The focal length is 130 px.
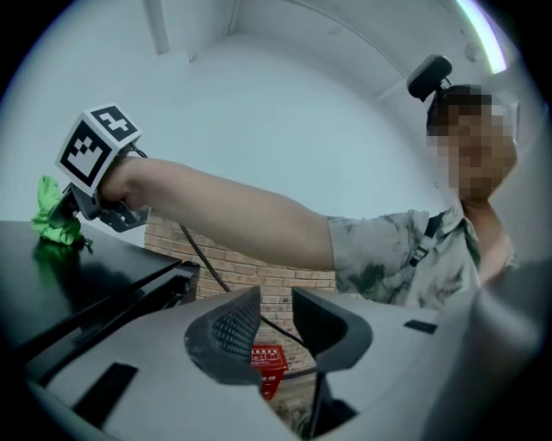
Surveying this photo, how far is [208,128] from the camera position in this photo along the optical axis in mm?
505

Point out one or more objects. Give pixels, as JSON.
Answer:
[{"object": "red plastic crate", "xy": [267, 366]}]

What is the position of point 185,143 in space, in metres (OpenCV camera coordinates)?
(-0.421, -0.363, 0.475)

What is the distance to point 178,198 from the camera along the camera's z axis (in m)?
0.124

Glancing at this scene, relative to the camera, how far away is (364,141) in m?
0.821

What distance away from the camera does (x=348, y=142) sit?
0.757m

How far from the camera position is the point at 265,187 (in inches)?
22.84

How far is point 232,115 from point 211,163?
29.0cm

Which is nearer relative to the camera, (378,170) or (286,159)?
(286,159)

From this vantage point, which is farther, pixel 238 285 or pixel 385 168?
pixel 385 168

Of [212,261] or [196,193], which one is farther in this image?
[212,261]

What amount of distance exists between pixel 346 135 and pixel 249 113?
665 millimetres

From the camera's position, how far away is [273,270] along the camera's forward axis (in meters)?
0.737

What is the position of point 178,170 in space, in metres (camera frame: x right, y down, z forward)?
(-0.113, -0.060, 0.125)

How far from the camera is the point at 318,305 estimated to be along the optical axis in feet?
0.242

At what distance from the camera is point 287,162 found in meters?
0.615

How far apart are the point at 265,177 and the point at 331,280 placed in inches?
32.47

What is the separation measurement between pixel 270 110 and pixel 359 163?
2.218 feet
